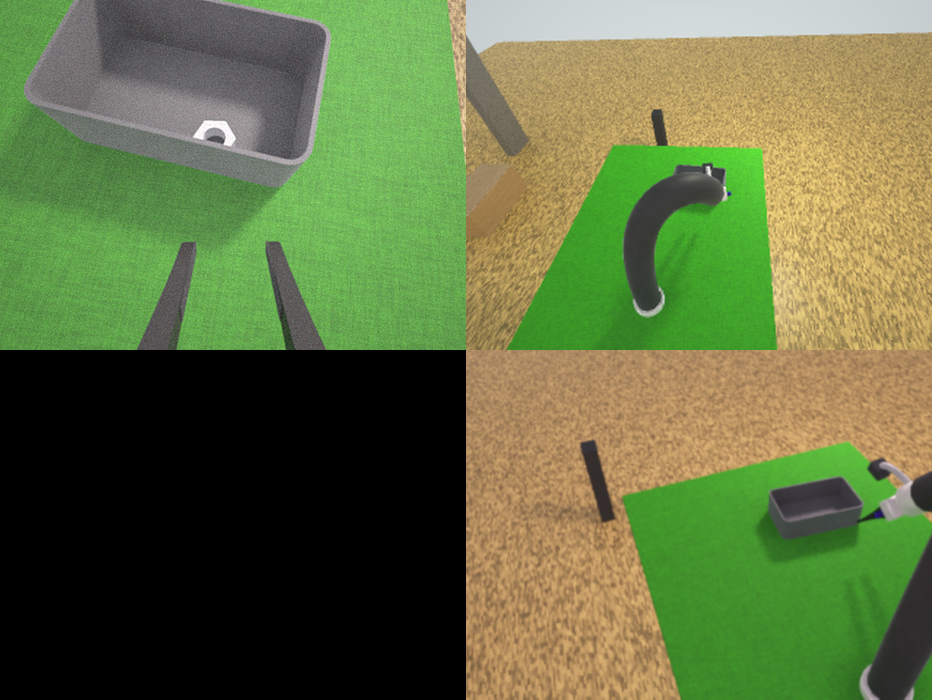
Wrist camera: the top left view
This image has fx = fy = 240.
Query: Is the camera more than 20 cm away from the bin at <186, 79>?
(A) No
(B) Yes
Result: B
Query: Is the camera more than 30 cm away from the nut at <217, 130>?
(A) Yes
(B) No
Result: B
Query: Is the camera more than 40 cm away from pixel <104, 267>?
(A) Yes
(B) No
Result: B
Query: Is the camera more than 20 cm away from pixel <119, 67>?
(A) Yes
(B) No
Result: A
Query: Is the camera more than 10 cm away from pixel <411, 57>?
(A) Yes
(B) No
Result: A
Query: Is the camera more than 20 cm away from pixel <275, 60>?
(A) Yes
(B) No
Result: A
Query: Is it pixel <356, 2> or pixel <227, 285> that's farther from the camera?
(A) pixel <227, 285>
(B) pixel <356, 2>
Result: B
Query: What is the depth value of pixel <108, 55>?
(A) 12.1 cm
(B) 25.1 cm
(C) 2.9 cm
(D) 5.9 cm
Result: B
